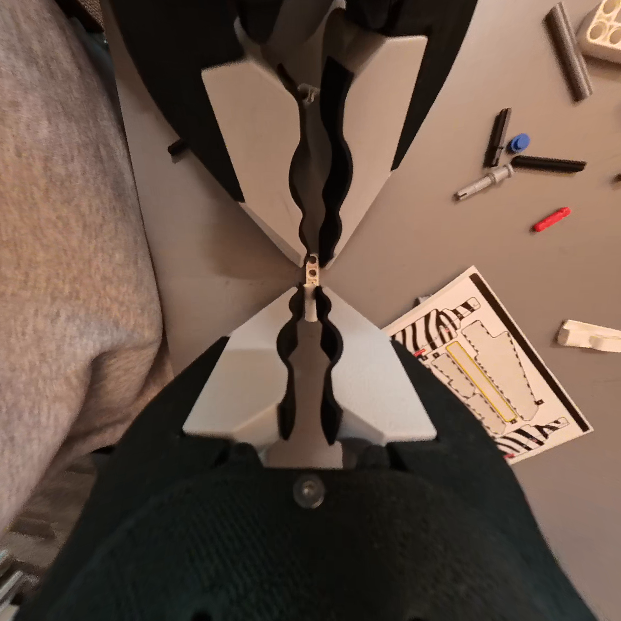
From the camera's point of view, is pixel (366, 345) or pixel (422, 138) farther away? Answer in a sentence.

Pixel (422, 138) is the farther one.

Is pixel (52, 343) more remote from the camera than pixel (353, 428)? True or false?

True.

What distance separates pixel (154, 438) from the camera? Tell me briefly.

Around 0.062 m.

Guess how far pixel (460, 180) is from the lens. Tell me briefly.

Close to 0.137 m.

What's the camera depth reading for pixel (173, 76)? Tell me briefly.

Looks like 0.065 m.

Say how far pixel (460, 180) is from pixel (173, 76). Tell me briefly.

About 0.134 m, straight-line.

